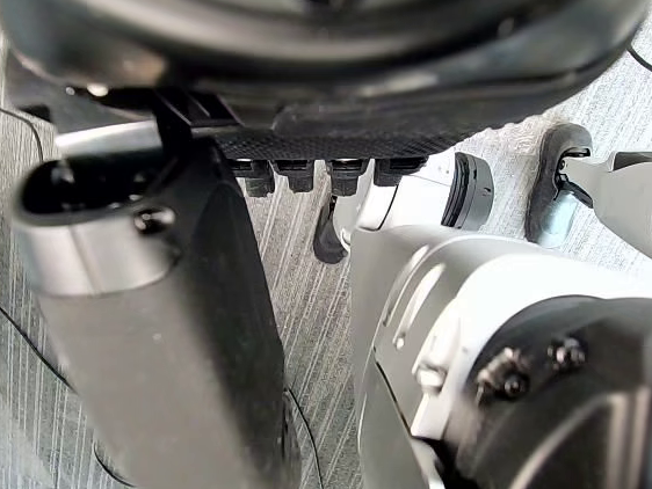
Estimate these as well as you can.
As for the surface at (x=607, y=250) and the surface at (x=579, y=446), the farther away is the surface at (x=607, y=250).
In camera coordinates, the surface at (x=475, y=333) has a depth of 4.3 in.
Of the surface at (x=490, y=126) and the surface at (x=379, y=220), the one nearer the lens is the surface at (x=490, y=126).
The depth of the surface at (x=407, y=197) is 10.2 in.
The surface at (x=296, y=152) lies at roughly 3.4 in from the camera.
